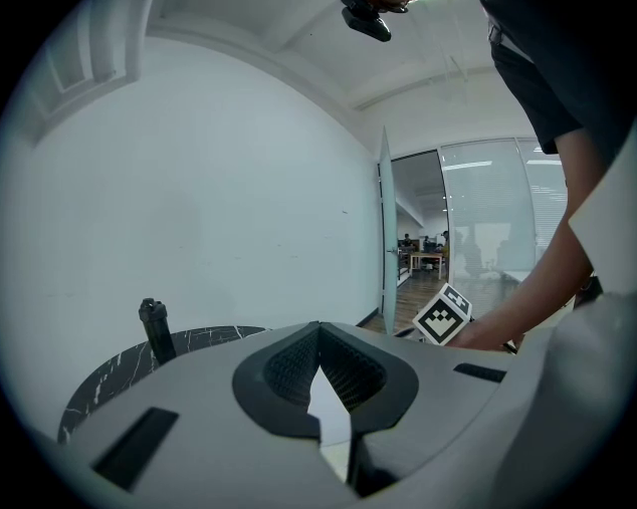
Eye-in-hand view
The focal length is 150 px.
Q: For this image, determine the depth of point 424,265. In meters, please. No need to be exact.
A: Depth: 4.23 meters.
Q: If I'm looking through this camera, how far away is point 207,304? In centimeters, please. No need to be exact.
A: It's 66 centimeters away.
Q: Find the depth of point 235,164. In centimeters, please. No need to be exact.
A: 74 centimeters.
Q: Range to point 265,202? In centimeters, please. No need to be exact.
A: The depth is 89 centimeters.
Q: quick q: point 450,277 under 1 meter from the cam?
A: No.
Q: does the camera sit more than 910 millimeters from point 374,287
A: Yes.
